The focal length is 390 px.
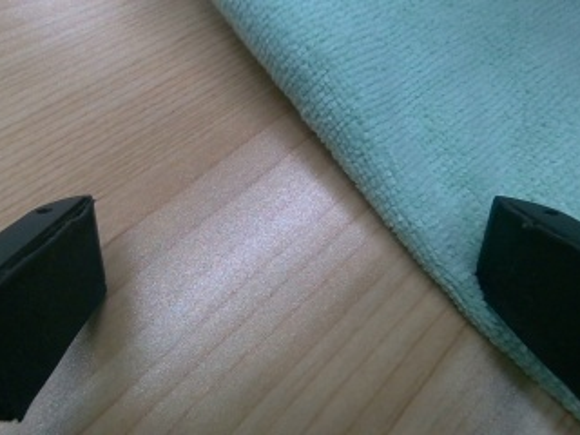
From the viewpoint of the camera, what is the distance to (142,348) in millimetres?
89

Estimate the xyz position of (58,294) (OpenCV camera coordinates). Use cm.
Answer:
(-4.1, 1.4, 6.7)

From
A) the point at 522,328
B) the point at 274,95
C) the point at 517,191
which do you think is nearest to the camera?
the point at 522,328

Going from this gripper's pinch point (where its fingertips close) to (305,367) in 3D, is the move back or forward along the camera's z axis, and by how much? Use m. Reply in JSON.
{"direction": "back", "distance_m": 0.017}

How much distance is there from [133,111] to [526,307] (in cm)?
11.1

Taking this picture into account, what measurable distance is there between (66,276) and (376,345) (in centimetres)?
6.9

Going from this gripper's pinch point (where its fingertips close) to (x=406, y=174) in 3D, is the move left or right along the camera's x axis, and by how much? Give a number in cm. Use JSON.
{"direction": "right", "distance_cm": 3.0}

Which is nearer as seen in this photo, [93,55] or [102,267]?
[102,267]

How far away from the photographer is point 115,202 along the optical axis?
103 mm

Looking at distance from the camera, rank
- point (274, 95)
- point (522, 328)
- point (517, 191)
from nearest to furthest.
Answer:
point (522, 328) → point (517, 191) → point (274, 95)

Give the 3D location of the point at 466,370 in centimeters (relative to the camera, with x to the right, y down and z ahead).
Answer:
(4.1, 3.6, 9.4)

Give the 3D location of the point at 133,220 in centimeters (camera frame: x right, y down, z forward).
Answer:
(-4.1, 0.1, 10.1)

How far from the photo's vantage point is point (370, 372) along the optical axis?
0.092m

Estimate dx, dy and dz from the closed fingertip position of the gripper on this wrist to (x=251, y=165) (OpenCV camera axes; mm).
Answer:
(-9, -10, 3)

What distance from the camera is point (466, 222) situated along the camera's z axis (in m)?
0.095

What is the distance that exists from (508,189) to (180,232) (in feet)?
0.274

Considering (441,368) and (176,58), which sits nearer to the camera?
(441,368)

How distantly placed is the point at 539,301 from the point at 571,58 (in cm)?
9.1

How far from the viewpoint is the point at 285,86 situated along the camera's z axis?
0.105m

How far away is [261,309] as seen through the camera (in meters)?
0.095

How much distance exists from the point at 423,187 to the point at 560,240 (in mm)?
32

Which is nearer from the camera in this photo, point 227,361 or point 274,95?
point 227,361

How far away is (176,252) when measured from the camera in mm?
99

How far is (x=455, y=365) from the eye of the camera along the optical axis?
0.094 metres

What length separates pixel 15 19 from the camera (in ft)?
0.412

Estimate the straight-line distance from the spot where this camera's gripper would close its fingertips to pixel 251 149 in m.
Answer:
0.018
